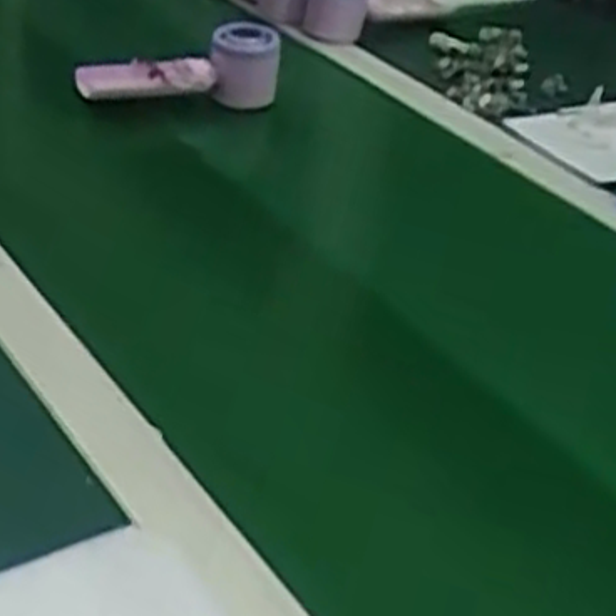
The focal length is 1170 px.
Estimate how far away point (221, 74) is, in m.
0.93
